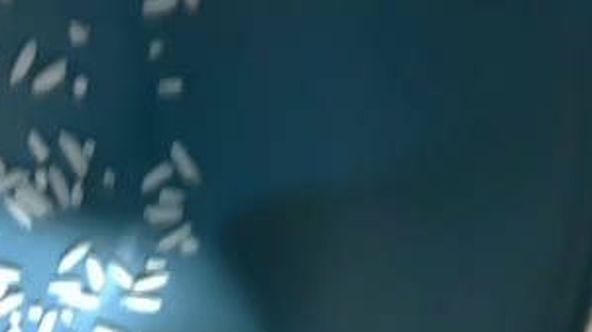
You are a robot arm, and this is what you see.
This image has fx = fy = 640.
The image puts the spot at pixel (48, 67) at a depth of 3.6 in.
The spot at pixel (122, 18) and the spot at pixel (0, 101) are 0.9 in apart.
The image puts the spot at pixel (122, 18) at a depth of 3.5 in.
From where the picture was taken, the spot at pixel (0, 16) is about 3.4 in away.
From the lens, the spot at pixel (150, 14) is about 3.5 in away.
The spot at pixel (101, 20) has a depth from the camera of 3.5 in.
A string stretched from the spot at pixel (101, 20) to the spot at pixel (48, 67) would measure 0.4 in.
